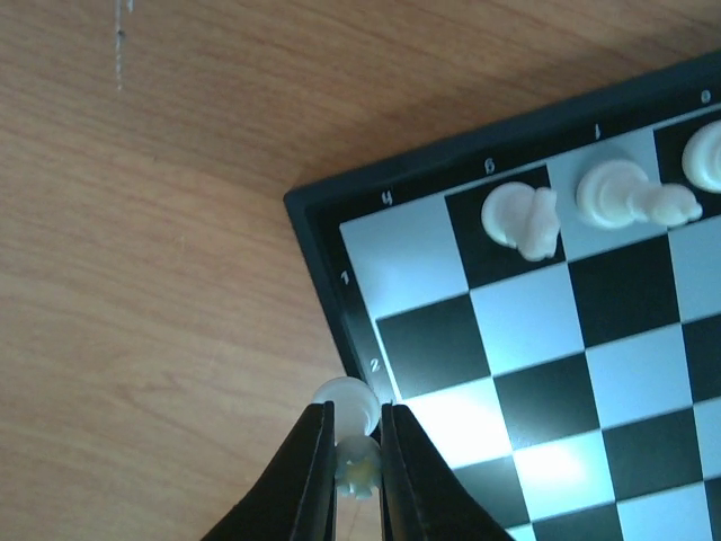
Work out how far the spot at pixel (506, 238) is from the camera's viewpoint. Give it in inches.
I'd estimate 4.9 in.

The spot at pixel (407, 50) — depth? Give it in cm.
It's about 13.7 cm away.

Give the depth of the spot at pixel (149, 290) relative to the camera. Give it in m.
Roughly 0.157 m.

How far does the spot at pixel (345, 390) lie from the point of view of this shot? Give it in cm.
About 11.0 cm from the camera.

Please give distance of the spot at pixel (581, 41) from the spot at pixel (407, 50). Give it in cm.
Somewhere around 5.5 cm.

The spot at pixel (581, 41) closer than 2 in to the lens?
no

